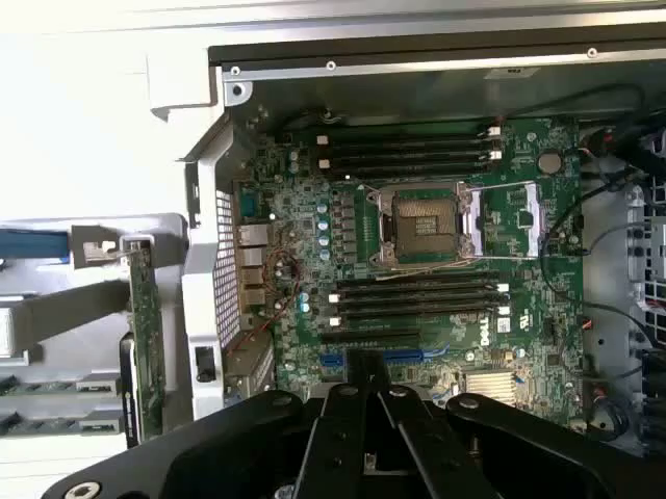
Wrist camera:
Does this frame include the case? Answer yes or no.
yes
